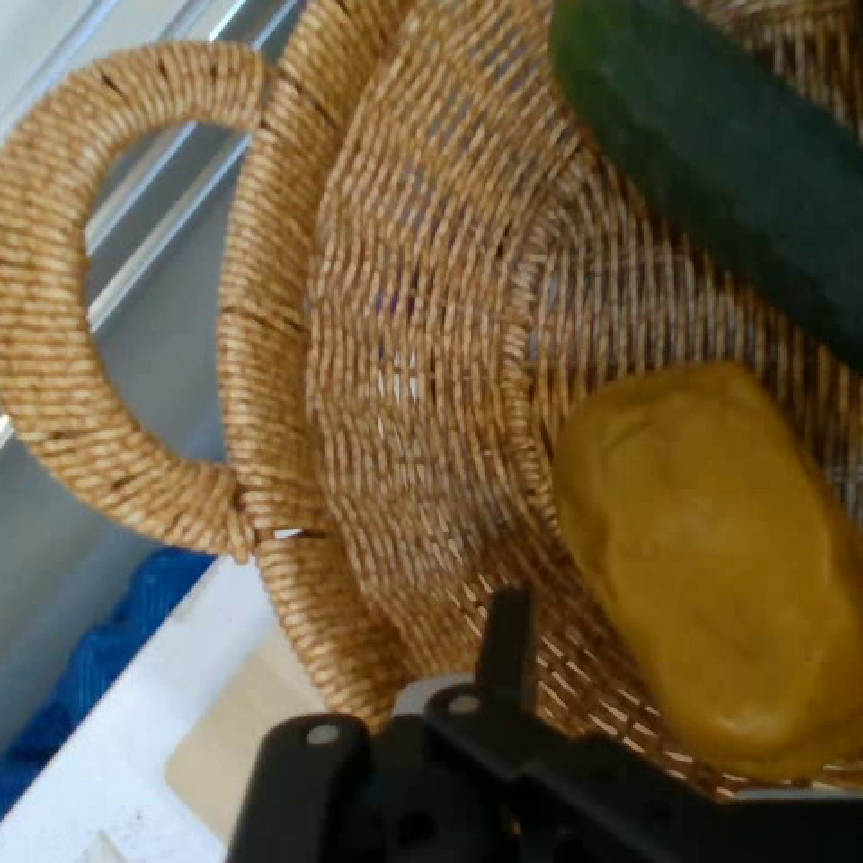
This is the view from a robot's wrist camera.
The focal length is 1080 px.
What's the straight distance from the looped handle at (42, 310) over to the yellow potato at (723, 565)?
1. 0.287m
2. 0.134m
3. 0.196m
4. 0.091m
2

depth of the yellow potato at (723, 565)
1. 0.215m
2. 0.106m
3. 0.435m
1

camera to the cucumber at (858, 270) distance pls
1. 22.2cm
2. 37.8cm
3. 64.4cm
1

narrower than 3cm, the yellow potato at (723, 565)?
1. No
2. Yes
1

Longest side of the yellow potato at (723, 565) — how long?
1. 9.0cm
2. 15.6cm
1

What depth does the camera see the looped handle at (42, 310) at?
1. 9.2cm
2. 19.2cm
2

